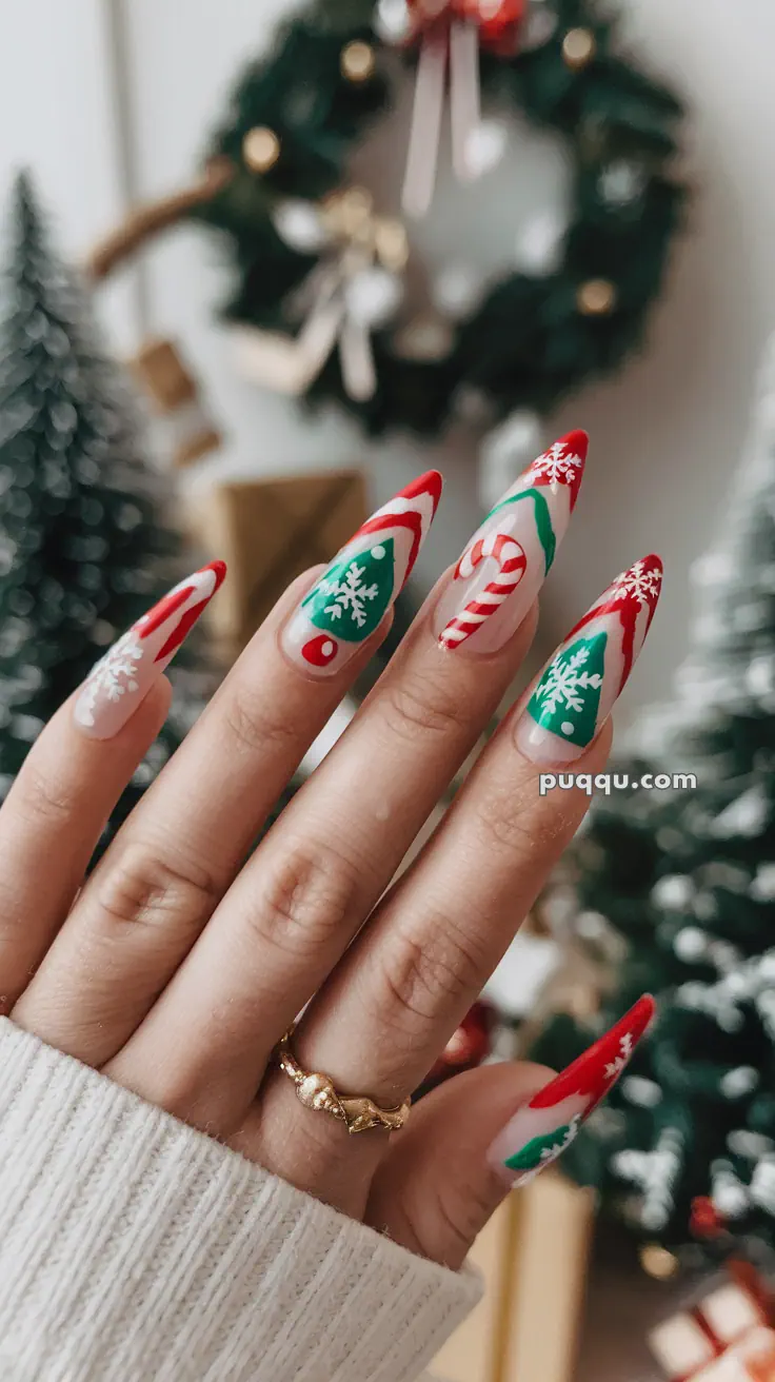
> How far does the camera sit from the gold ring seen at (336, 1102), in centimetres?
15.3
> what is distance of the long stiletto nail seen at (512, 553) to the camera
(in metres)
0.150
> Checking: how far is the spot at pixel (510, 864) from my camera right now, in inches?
6.0
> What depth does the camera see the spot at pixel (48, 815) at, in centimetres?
16.2
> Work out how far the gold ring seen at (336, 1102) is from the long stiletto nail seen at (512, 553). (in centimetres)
7.4
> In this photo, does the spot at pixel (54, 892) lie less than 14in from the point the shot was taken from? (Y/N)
Y
